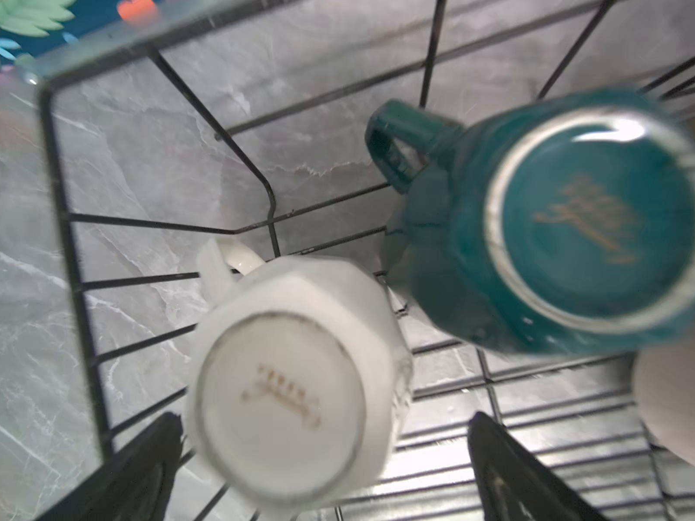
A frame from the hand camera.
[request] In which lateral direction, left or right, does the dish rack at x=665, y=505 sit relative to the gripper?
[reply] I'm going with right.
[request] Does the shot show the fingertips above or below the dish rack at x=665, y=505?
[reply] In the shot, the fingertips are above the dish rack at x=665, y=505.
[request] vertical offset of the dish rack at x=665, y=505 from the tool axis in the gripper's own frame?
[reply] Go 11.7 centimetres down.
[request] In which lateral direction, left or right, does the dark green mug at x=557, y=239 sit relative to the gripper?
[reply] I'm going with right.
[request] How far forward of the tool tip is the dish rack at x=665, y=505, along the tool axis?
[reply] 3.4 centimetres from the fingertips.
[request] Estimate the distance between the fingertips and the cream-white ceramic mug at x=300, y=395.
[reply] Something like 2.8 centimetres.
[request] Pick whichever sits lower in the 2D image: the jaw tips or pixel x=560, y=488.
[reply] Pixel x=560, y=488 is lower in the 2D image.
